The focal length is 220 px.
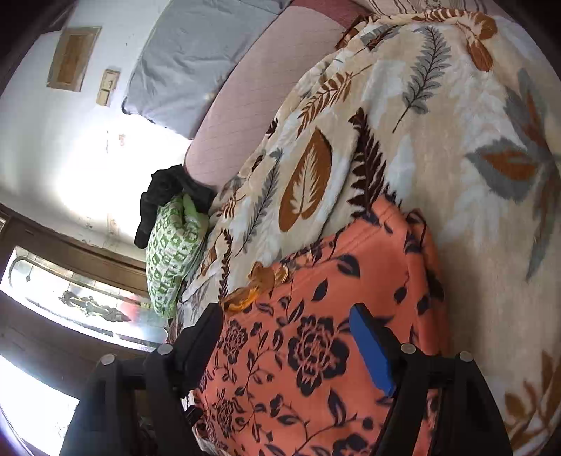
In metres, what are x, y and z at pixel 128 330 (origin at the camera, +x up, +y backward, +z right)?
(-0.505, -0.986, -0.951)

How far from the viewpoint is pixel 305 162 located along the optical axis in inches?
13.44

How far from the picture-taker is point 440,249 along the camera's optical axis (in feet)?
0.431

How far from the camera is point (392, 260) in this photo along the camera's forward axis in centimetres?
14.3

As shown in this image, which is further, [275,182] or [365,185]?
[275,182]

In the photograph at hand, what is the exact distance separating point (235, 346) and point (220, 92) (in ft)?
2.141

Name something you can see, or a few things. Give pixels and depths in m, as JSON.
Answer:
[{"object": "garment", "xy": [333, 316], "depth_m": 0.176}]

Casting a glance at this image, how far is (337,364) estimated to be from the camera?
153 mm

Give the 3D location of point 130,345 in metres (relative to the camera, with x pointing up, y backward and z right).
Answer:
(-0.583, -0.940, -0.916)

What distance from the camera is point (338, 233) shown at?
0.197 meters

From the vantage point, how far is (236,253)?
0.470 m

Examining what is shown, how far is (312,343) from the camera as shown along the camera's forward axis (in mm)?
185

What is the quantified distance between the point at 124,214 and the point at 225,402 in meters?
1.243

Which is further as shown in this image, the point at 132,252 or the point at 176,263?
the point at 132,252

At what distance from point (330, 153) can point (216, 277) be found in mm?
409

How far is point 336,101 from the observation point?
29.2 cm

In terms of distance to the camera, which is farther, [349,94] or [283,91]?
[283,91]

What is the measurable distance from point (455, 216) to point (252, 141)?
526 millimetres
